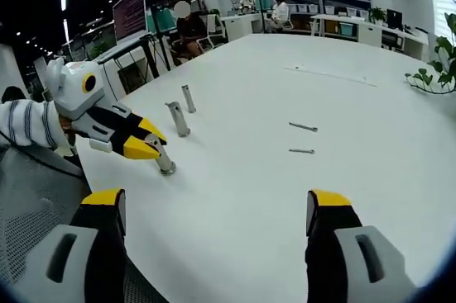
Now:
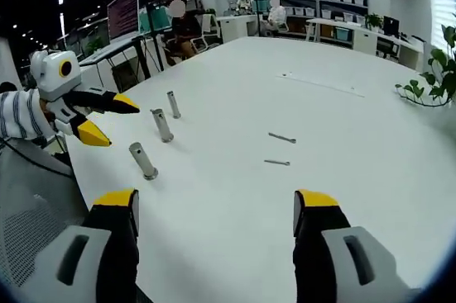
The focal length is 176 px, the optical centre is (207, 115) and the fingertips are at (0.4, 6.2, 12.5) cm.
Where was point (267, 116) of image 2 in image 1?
[284, 108]
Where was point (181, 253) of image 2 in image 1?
[191, 251]
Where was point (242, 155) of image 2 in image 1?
[264, 146]
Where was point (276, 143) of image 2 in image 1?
[298, 132]
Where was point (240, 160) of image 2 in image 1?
[263, 151]
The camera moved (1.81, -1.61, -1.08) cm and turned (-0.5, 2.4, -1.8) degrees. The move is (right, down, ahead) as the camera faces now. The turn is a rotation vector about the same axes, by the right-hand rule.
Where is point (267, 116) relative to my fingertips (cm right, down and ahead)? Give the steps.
Same point in image 1: (284, 108)
Lens distortion: small
Corrected for the turn = (284, 108) rotated by (0.5, -2.4, 1.8) degrees = (276, 109)
Shift in x = 276 - 267 = 9 px, too small to triangulate
Depth by eye ≈ 34.1 cm
Right of the camera ≈ 12.1 cm
Down from the camera ≈ 0.2 cm
From the fingertips = (right, down, depth) - fingertips = (12.1, 0.2, 34.1) - (0.4, 6.2, 12.5) = (11.7, -6.0, 21.6) cm
Between the fingers? no
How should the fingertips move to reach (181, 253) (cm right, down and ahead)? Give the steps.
Same point in image 1: (191, 251)
Lens distortion: too large to triangulate
Depth by eye ≈ 15.5 cm
Right of the camera ≈ -3.0 cm
Down from the camera ≈ 16.0 cm
From the fingertips = (right, down, depth) - fingertips = (-3.0, 16.0, 15.5) - (0.4, 6.2, 12.5) = (-3.4, 9.8, 3.0) cm
Between the fingers? no
